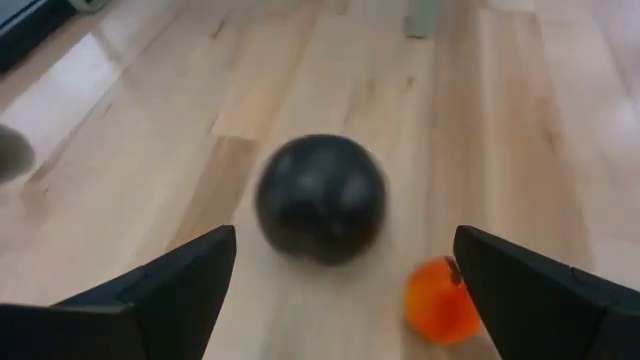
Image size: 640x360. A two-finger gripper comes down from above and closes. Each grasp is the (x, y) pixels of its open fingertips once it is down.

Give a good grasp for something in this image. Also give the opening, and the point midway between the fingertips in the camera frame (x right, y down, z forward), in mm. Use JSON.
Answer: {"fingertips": [[234, 217], [409, 200]], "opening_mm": 80, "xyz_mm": [0, 12, 148]}

